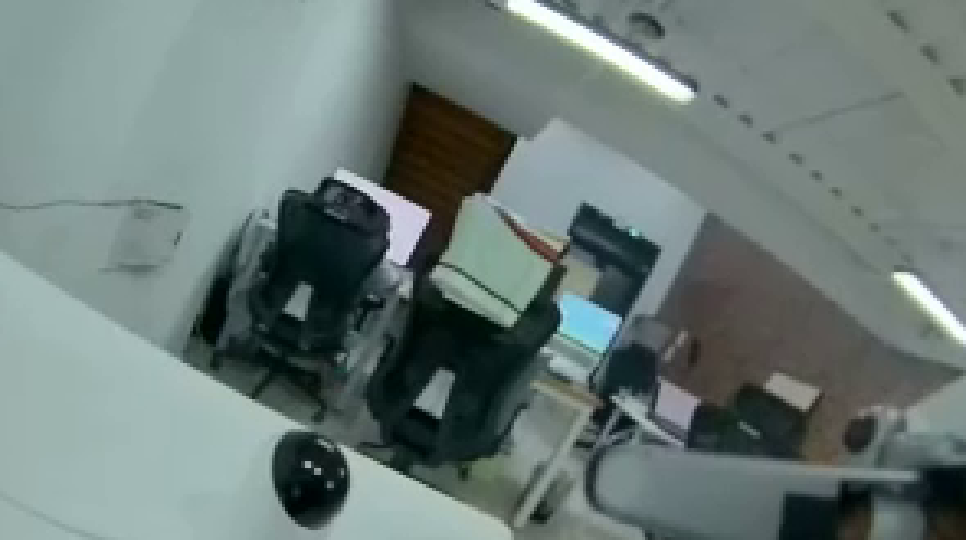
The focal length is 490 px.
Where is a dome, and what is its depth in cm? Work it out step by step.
Position in the image: (312, 479)
Endpoints: (311, 433), (311, 528)
Size in the image = 528 - 433 = 95 px
Actual size ≈ 5.7 cm
Distance = focal length · actual size / size in the image = 490 · 5.7 / 95 = 29.4 cm
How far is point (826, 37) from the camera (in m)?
1.84
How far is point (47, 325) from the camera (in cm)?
45.2
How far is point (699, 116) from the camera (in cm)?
311.9
